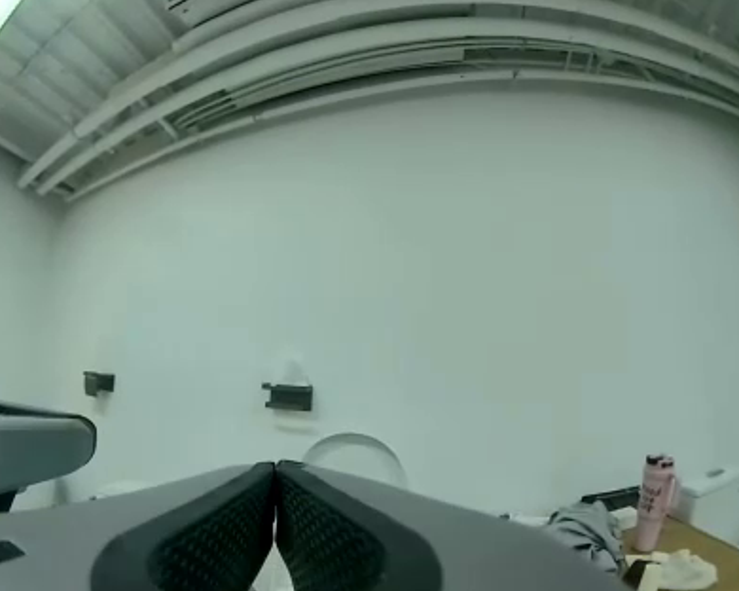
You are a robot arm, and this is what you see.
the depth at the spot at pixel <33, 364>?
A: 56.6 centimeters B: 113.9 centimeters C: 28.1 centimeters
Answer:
B
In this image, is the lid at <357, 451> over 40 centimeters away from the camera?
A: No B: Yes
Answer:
B
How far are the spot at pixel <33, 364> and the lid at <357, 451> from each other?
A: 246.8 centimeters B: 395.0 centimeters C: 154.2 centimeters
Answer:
A
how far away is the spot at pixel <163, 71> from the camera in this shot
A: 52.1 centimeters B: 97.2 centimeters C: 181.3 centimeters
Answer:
B
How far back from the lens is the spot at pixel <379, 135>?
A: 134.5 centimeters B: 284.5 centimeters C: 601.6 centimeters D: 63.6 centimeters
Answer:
A
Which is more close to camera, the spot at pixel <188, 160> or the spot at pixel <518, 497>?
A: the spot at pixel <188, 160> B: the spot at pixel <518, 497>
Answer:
B
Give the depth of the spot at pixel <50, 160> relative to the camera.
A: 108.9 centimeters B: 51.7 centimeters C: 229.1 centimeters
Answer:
A
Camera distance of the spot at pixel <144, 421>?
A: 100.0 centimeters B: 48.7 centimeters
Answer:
A
